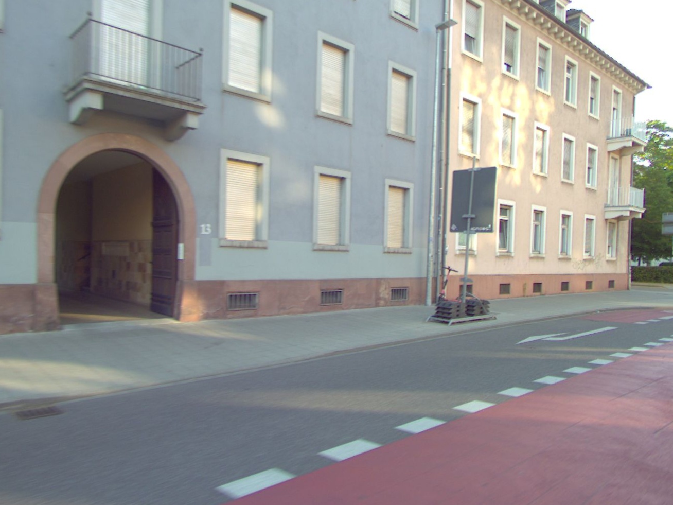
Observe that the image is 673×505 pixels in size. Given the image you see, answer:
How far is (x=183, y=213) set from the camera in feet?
35.1

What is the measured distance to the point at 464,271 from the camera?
55.1ft

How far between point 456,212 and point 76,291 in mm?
11889

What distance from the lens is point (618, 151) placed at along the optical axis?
95.3 feet

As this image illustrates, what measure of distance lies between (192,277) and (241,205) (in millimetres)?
2145

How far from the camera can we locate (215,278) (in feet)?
36.9

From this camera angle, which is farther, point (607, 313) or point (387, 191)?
point (607, 313)

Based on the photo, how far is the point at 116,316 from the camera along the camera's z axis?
1048cm

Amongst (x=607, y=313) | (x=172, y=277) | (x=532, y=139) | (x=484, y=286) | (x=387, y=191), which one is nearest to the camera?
(x=172, y=277)

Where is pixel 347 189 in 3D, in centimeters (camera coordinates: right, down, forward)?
(26, -167, 1430)

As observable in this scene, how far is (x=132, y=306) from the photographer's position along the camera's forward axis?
12.4m

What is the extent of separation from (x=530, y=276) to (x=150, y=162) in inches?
664

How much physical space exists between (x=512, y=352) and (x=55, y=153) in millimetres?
8717

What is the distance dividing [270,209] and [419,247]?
613cm

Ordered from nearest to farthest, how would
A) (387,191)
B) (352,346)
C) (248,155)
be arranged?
(352,346) → (248,155) → (387,191)

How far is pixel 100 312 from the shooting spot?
1096cm

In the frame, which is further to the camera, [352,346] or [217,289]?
[217,289]

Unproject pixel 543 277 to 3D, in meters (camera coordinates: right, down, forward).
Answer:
(8.80, 1.06, 22.96)

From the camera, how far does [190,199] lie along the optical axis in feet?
35.3

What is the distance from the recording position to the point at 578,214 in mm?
25573

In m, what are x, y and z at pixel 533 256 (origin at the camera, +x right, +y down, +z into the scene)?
(8.17, 0.18, 22.38)

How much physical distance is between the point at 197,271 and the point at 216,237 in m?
0.86
